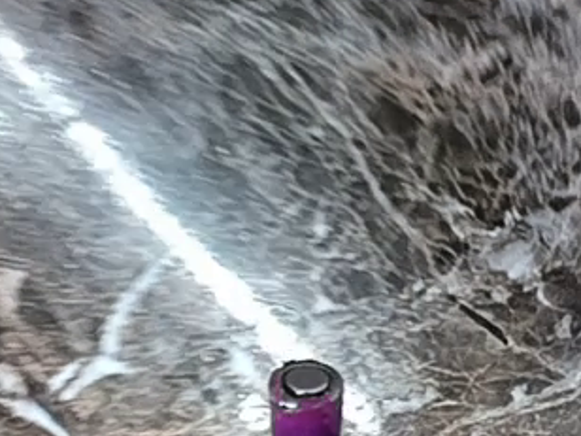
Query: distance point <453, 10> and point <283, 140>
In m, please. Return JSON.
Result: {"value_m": 0.054}
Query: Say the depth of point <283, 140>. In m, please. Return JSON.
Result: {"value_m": 0.163}
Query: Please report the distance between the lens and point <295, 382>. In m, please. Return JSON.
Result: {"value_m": 0.087}
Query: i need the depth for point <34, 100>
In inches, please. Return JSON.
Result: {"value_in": 6.9}
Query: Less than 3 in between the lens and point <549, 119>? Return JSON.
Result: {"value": false}
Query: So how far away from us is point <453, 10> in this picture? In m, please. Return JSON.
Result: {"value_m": 0.147}
